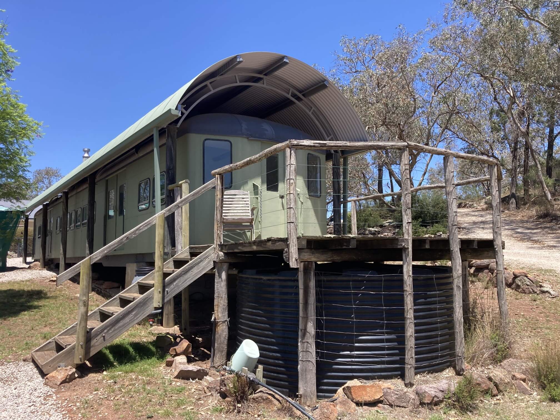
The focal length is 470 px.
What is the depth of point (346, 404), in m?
5.551
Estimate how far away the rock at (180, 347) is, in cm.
769.9
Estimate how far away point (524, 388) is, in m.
6.188
